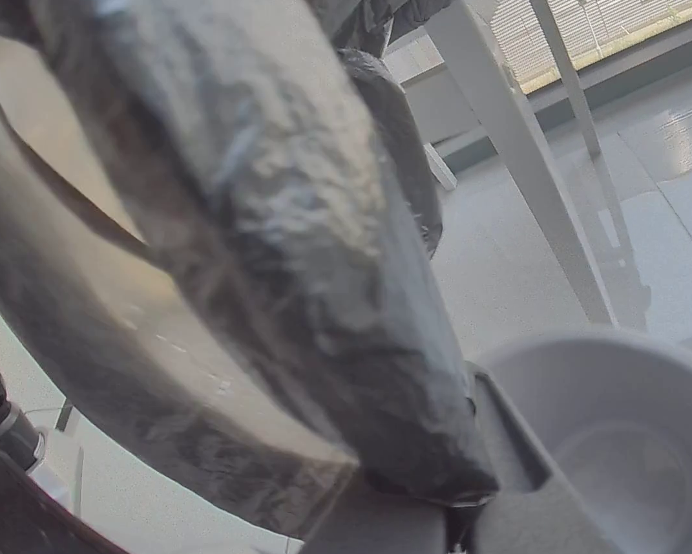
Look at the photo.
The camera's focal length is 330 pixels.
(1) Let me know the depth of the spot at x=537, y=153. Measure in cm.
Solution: It's about 16.1 cm away.
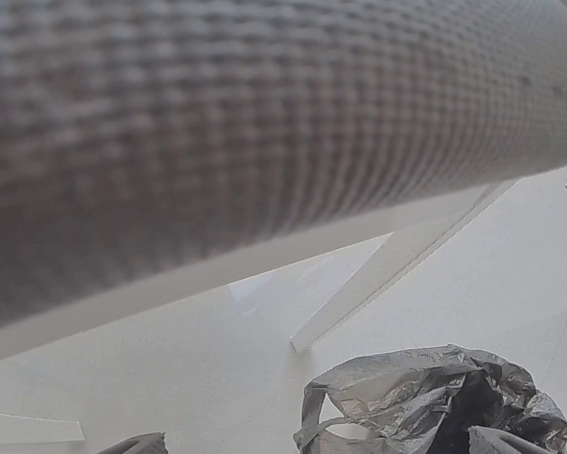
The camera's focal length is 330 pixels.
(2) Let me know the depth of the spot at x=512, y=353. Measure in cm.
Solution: It's about 52.8 cm away.
